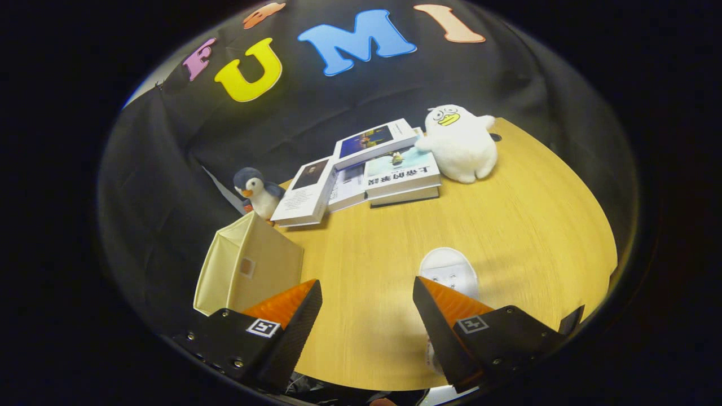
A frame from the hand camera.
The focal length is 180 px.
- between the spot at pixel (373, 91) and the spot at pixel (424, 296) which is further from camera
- The spot at pixel (373, 91) is farther.
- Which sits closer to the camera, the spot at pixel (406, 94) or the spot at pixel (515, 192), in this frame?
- The spot at pixel (515, 192), I think.
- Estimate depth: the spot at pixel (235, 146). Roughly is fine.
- 714 mm or so.
